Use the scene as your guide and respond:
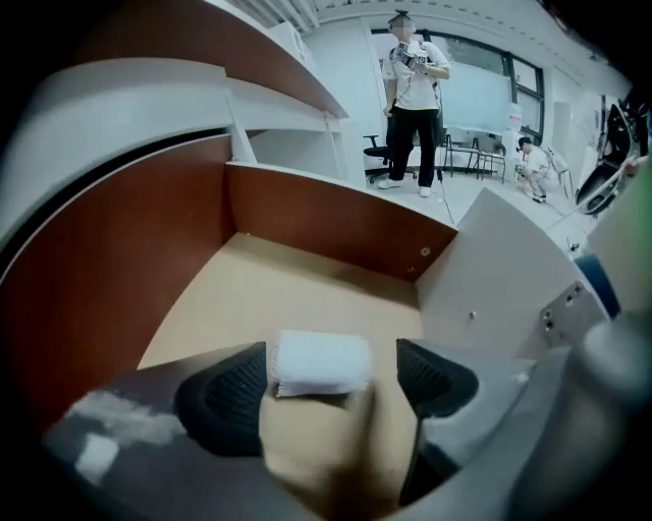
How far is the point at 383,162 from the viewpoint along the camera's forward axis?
2148mm

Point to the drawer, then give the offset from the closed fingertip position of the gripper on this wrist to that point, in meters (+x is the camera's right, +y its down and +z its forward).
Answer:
(259, 289), offset (-0.076, -0.027, 0.031)

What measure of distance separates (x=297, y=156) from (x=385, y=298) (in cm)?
61.1

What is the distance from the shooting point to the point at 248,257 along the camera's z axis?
0.16 metres

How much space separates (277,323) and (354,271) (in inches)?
4.02

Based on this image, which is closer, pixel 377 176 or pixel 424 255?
pixel 424 255

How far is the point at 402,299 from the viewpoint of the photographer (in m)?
0.17

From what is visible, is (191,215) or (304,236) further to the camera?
(304,236)

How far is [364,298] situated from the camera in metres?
0.16

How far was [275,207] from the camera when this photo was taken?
15.3 centimetres

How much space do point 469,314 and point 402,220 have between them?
0.10 meters

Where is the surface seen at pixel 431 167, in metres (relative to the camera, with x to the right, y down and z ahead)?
(1.007, -0.942, 1.206)

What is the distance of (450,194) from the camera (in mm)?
1275

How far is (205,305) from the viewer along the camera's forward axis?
0.386ft

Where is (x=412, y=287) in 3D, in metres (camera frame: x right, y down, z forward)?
(0.107, 0.032, 0.183)

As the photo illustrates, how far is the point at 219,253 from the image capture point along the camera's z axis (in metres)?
0.16

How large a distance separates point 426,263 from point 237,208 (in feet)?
0.77
